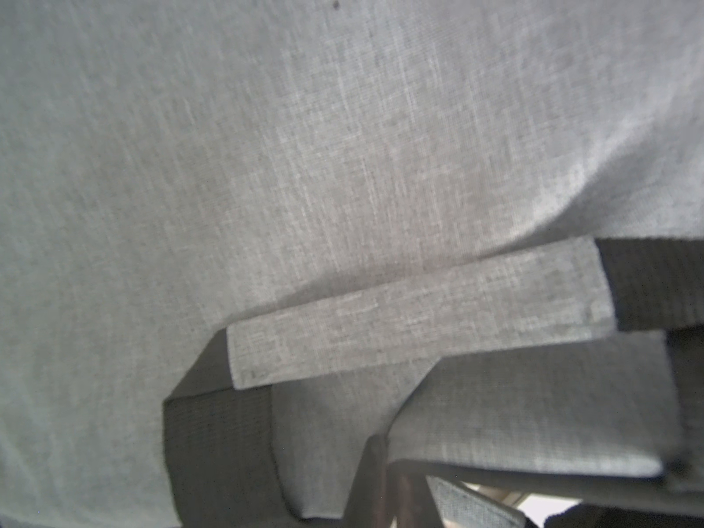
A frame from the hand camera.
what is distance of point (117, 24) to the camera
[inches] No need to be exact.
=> 4 inches.
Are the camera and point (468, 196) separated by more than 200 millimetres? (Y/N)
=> N.
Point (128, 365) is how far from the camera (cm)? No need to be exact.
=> 11 centimetres.
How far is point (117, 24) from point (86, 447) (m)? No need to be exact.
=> 0.13 metres.
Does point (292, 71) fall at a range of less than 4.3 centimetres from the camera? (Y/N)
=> N.
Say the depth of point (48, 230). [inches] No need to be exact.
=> 4 inches.
